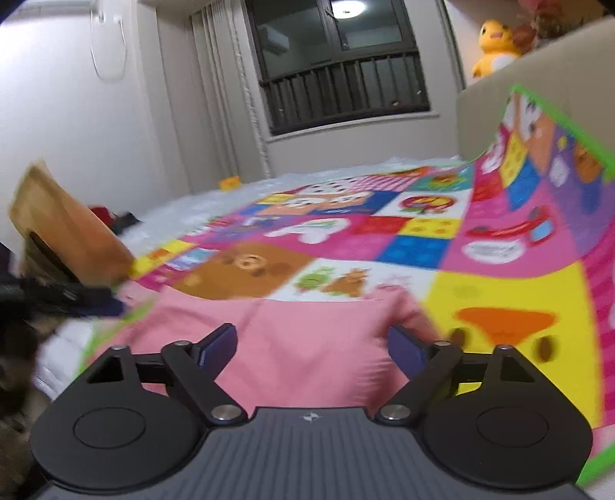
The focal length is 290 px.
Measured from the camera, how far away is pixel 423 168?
0.933m

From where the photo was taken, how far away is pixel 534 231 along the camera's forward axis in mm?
319

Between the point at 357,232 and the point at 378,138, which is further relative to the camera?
the point at 378,138

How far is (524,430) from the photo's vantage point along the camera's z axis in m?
0.038

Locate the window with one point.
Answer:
(338,60)

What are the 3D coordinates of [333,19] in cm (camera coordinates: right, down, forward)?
(19.5, -204.6, 177.6)

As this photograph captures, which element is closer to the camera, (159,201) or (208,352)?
(208,352)

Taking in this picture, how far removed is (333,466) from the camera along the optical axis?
0.130 ft

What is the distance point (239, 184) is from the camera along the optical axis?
1.557 metres

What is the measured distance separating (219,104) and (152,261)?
7.135 ft

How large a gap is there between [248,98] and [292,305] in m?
2.467

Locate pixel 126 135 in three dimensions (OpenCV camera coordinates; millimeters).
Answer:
(-1293, -880, 1570)

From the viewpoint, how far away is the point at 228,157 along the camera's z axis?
2.443 m

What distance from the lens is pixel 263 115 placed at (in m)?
2.304

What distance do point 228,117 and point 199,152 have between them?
417mm

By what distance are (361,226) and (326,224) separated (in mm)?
74

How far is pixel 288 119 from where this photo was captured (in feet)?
7.736

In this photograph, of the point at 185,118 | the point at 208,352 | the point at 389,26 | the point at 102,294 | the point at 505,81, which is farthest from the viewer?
the point at 185,118
